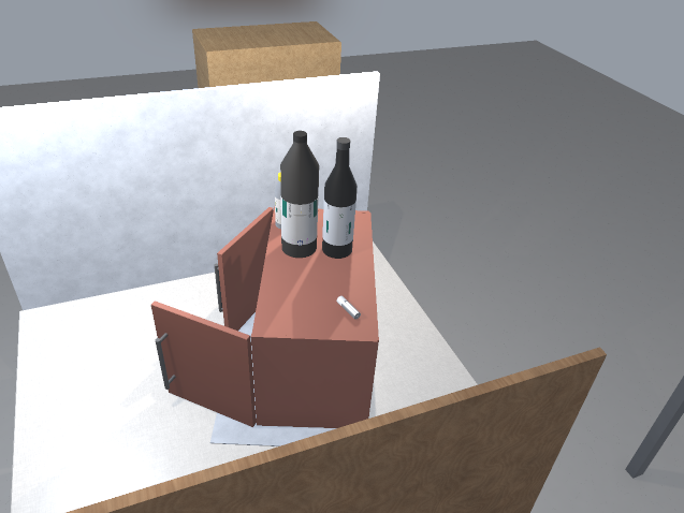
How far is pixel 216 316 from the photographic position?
1.674 m

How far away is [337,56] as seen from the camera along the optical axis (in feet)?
8.541

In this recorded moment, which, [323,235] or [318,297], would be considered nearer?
[318,297]

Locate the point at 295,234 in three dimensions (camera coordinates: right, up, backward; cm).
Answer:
(-11.0, 5.2, -137.3)

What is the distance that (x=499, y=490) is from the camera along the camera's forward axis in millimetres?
1271

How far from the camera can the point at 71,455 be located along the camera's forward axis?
1298mm

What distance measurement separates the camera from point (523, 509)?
1394 mm

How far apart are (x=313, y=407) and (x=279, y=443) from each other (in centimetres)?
11.7

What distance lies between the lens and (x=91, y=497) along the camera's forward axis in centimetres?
122.3

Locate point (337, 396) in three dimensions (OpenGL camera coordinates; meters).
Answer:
(-0.010, -0.319, -1.316)

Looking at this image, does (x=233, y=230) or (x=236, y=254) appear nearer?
(x=236, y=254)

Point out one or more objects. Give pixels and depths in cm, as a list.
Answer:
- bottle (299, 199): 131.2 cm

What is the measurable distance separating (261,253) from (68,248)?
579mm

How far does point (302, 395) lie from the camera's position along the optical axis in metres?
1.314

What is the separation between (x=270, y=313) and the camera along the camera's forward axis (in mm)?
1256

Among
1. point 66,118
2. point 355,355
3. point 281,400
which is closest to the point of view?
point 355,355

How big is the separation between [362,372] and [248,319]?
510 mm

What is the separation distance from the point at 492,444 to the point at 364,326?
0.346m
